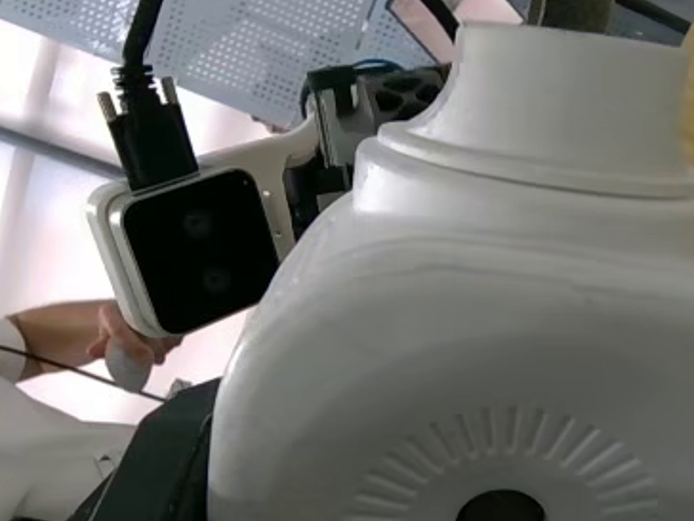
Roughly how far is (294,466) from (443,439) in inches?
0.52

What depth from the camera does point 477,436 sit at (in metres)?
0.065

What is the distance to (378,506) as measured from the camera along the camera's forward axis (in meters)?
0.067

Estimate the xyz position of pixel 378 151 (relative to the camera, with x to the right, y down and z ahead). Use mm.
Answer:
(3, -10, 74)

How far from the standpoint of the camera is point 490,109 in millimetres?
67

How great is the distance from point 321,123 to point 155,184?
4.7 cm

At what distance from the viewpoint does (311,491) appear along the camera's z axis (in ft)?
0.217

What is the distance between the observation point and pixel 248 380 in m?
0.065

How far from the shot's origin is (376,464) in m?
0.066

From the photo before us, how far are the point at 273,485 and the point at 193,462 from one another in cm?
1.2

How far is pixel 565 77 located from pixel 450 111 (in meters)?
0.011

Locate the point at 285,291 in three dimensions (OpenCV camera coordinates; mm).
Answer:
(-5, 3, 69)

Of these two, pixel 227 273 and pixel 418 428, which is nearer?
pixel 418 428

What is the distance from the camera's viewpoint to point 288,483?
66mm

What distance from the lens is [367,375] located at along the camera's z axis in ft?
0.206

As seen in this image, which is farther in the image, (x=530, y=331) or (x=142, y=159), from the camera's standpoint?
(x=142, y=159)

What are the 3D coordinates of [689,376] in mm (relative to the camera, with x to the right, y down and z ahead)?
(29, 10, 61)

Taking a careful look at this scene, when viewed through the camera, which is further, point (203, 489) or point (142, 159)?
point (142, 159)

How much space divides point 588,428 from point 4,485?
1.014 feet

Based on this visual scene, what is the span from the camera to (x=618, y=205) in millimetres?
63
